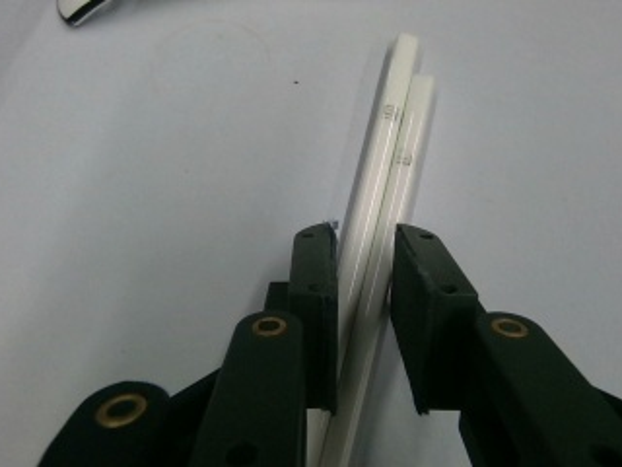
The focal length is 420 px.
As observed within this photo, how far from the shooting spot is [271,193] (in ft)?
0.408

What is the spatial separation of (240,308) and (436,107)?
0.284 feet

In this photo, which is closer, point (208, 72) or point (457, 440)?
point (457, 440)

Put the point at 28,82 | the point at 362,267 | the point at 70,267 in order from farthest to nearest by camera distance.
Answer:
1. the point at 28,82
2. the point at 70,267
3. the point at 362,267

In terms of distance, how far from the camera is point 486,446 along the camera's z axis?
0.061 metres

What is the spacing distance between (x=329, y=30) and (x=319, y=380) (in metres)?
0.119

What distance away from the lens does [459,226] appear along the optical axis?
12.0cm

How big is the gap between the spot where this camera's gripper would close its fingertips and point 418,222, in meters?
0.019

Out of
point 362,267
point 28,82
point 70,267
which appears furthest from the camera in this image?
point 28,82

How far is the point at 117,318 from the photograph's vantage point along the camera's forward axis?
11.3cm

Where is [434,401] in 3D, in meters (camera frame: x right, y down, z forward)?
(0.022, 0.030, 0.074)

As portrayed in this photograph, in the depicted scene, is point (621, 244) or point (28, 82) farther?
point (28, 82)

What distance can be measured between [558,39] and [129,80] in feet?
0.479

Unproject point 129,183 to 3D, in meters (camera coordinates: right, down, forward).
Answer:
(-0.053, -0.015, 0.126)

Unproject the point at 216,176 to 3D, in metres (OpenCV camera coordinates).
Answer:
(-0.028, -0.017, 0.127)

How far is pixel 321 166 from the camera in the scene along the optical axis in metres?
0.127

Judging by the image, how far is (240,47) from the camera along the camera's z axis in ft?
0.468

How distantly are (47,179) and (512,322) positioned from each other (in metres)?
0.129

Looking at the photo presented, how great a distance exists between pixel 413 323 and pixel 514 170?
7.3 cm

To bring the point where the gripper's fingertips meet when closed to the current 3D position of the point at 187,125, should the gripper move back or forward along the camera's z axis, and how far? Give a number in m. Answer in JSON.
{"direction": "forward", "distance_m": 0.020}

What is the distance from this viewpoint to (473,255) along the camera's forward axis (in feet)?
0.383

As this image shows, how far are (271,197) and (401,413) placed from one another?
2.67 inches

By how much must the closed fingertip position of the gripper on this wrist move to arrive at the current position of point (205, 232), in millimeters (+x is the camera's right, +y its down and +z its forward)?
(-44, -8, 7)

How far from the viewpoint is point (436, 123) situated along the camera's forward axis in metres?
0.131

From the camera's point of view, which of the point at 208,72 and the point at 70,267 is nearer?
the point at 70,267

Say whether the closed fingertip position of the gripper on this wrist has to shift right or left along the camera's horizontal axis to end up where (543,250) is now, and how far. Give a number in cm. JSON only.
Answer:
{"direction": "right", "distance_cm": 5.2}

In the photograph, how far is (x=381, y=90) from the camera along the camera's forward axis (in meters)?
0.133
